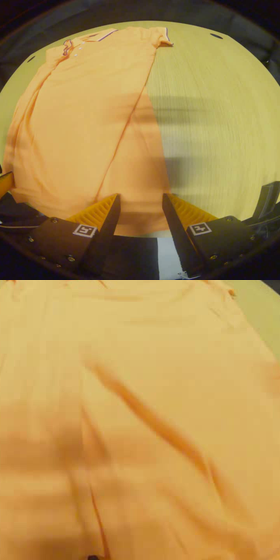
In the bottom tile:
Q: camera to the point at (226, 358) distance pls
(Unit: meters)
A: About 0.280 m.
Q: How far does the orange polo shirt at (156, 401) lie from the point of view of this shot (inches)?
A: The camera is 8.2 in from the orange polo shirt at (156, 401).
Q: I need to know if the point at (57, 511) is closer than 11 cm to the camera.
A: No
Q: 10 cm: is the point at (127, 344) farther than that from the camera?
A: Yes
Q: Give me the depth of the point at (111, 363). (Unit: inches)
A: The camera is 8.5 in from the point at (111, 363).
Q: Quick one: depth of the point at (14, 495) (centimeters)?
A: Depth: 14.0 cm.
